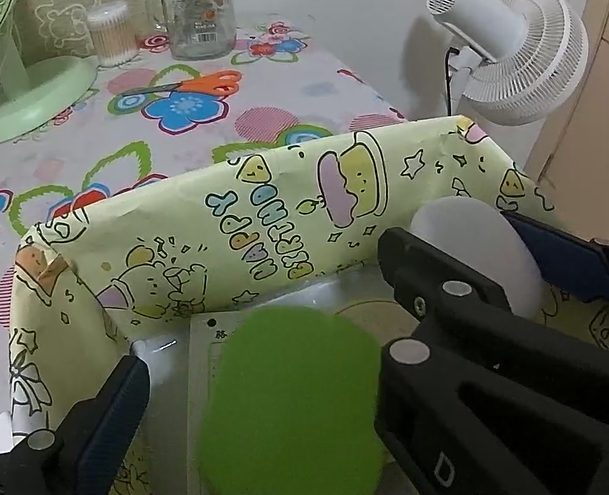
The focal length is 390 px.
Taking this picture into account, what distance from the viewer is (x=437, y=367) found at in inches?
2.26

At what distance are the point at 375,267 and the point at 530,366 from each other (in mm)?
144

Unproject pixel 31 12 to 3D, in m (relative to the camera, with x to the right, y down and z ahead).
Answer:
(-0.352, -0.321, 0.351)

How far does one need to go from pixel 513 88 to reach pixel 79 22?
2.126 feet

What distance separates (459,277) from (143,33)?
0.536 meters

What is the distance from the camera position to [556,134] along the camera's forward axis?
972 mm

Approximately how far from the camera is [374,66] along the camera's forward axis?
0.682 m

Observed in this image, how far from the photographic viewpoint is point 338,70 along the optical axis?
382mm

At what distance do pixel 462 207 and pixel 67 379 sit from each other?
146 mm

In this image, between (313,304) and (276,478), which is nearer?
(276,478)

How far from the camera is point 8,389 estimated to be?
0.165 meters

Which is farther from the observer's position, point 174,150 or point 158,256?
point 174,150

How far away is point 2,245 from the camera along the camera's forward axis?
0.228 m

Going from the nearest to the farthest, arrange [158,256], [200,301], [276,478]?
1. [276,478]
2. [158,256]
3. [200,301]

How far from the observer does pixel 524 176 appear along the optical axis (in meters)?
0.139

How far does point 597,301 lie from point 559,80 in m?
0.520

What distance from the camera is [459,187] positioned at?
0.567 feet

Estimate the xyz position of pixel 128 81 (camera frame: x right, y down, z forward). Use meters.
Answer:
(-0.190, -0.187, 0.370)

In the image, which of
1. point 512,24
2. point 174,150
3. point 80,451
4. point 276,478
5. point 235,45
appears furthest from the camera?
point 512,24

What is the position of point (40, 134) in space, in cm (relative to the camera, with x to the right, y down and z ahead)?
(-26.4, -11.9, 31.6)

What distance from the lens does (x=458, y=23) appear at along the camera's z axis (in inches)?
19.42

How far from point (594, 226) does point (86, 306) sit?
1270 mm

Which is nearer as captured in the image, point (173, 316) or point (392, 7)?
point (173, 316)
